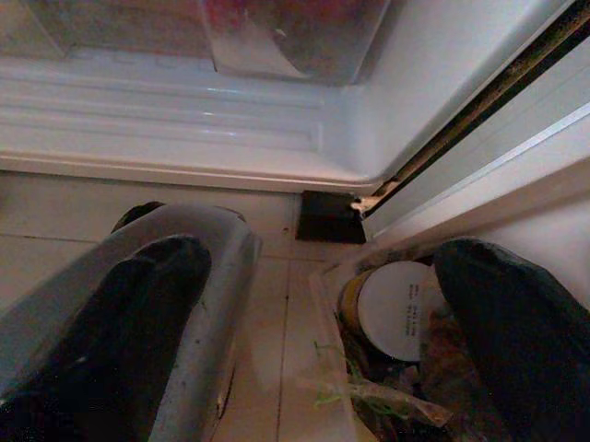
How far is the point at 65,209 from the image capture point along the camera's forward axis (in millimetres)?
461

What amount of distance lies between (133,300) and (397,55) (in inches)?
13.30

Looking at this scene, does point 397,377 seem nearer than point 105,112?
Yes

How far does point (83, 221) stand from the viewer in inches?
18.09

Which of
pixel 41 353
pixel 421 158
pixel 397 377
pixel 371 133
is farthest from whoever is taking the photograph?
pixel 371 133

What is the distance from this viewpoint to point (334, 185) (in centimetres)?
44.3

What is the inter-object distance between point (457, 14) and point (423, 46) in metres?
0.052

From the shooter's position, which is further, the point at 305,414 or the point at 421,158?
the point at 305,414

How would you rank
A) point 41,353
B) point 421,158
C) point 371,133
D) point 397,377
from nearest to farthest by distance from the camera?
point 41,353 < point 397,377 < point 421,158 < point 371,133

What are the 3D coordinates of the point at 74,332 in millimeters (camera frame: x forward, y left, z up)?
(61, 36, -19)

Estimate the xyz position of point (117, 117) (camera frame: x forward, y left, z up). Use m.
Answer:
(0.424, 0.202, 0.113)

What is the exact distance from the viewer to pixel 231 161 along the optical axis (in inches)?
17.45

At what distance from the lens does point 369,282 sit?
0.284 meters

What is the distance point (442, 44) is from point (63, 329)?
0.282 meters

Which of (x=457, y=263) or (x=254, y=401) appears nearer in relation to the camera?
(x=457, y=263)

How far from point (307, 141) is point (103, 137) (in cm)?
23.9

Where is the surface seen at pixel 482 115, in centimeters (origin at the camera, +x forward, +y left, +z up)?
(21.4, -10.9, 5.8)

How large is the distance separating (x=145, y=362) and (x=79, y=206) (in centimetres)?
46.1

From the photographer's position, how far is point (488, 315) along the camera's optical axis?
81 millimetres

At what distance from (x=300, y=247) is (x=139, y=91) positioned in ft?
0.841

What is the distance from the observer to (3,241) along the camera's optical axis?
459mm

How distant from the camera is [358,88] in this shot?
39.8cm

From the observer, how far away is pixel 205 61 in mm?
402
